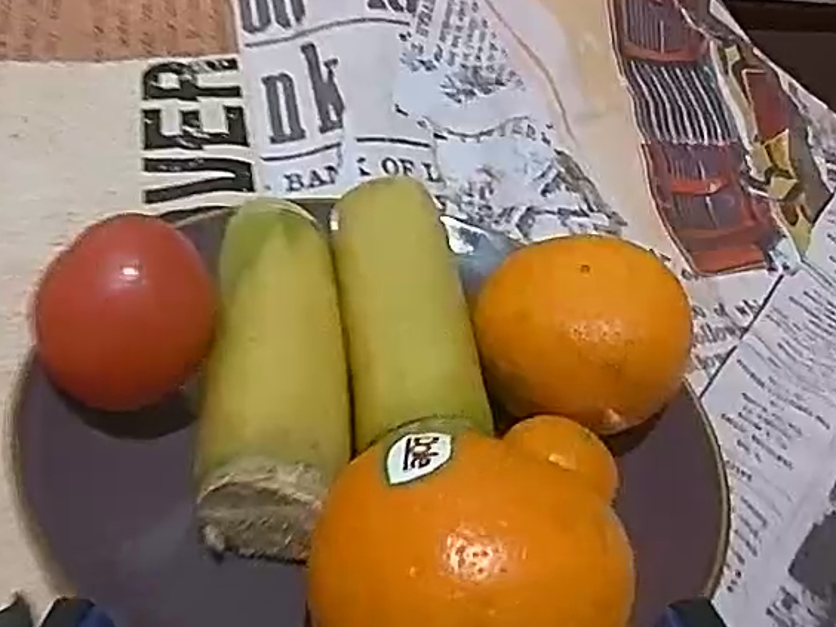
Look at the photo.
### Where would you grab the tomato seen at column 123, row 310, its left or right side, to pull it out toward the nearest side edge of the image?
Left.

### Suppose a hand passes sideways just in front of the lens, blocking the tomato seen at column 123, row 310 later than the sticker seen at column 411, row 458. From which side, left or right, did it enter?
Right.

### If you slide a sheet of paper down over the printed photo from its top edge, which of the tomato seen at column 123, row 310 or the sticker seen at column 411, row 458 gets hidden first?
The tomato.

### If a grasp were aimed at the exact centre of this view, on which side of the gripper would the dark plate seen at column 150, row 578 be, right or left?
Left.

### If a horizontal line sweeps down the photo from its top edge, which would it touch first, the tomato seen at column 123, row 310 or the sticker seen at column 411, row 458?
The tomato.

### To fix the centring error on the dark plate seen at column 150, row 578, should the camera be rotated right or left?
Left.

